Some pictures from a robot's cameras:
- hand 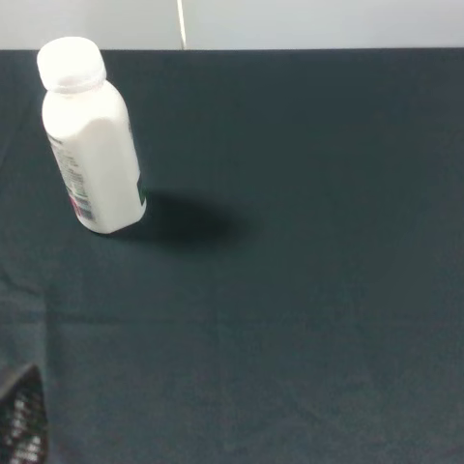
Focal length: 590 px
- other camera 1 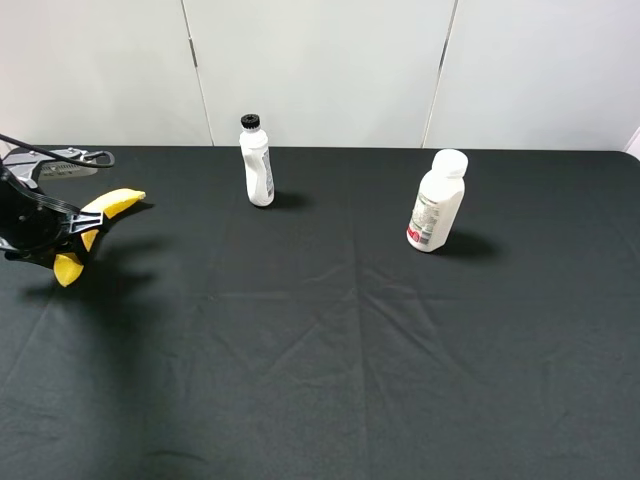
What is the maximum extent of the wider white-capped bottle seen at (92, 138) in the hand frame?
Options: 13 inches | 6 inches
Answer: 6 inches
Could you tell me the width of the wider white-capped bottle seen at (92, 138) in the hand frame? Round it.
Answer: 2 inches
